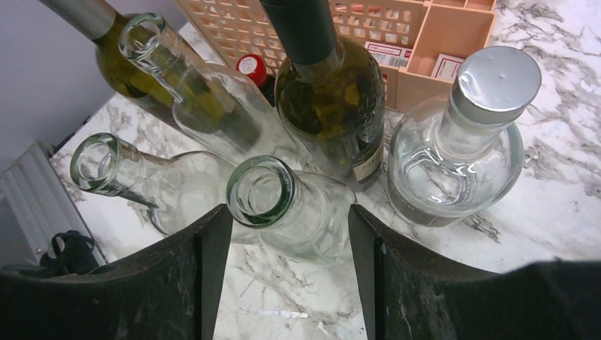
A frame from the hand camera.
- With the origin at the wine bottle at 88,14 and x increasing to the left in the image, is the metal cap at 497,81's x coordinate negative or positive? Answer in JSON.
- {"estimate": "negative"}
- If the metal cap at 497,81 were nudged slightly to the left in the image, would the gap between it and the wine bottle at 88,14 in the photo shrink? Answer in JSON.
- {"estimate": "yes"}
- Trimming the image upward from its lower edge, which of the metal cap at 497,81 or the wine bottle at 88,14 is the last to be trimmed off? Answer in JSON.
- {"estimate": "the wine bottle"}
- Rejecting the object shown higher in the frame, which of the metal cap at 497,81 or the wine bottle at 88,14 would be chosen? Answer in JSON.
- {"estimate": "the metal cap"}
